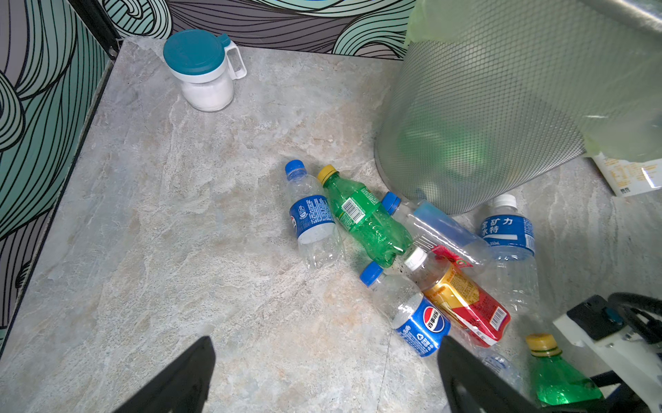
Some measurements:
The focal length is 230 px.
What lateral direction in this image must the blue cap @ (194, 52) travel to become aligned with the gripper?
Right.

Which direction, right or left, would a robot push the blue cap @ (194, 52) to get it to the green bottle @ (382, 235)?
Right.

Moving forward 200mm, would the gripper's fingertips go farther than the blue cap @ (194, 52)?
No.

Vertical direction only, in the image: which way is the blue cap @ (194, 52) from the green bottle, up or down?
Up.

